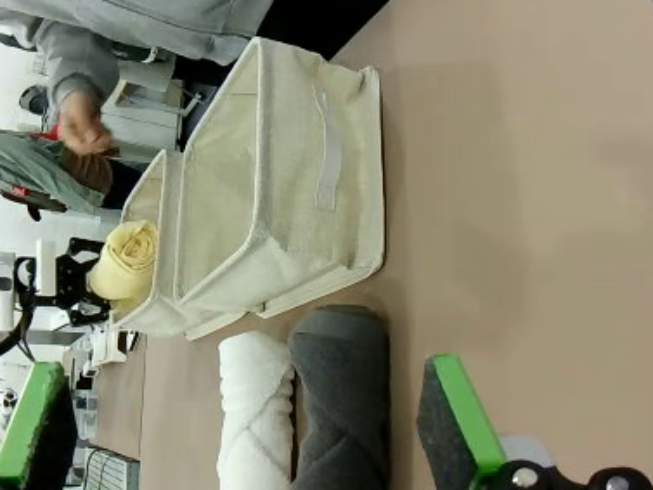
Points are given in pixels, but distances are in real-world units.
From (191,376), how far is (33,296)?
0.31 m

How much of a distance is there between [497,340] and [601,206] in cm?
12.1

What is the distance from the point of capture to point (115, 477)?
214.1cm

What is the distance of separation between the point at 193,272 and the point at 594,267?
1.674 ft

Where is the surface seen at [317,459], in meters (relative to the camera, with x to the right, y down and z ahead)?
(-0.005, 0.175, 0.493)

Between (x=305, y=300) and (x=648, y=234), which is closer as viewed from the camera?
(x=648, y=234)

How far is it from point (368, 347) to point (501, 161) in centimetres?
18.6

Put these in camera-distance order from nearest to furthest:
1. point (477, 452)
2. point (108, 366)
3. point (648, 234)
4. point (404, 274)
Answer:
point (477, 452), point (648, 234), point (404, 274), point (108, 366)

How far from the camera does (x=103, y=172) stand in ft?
8.48

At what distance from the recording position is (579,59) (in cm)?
39.7

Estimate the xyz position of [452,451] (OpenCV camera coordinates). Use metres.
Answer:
(0.025, 0.041, 0.118)

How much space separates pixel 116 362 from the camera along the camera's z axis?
244.5cm

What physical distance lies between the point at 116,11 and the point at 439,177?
51.1cm

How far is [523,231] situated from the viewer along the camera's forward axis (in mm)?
428

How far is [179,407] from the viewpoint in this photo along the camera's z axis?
1044 millimetres

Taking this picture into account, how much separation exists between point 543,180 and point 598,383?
144 millimetres

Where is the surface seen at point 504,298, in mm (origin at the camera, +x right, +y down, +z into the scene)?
(127, 39, 436)

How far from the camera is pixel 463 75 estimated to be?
510 millimetres

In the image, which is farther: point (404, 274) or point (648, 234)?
point (404, 274)

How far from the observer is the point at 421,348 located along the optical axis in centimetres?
50.8

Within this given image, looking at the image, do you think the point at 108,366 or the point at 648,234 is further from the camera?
the point at 108,366

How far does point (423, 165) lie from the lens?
1.791 ft

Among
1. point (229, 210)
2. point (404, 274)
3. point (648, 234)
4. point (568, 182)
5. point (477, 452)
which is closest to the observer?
point (477, 452)
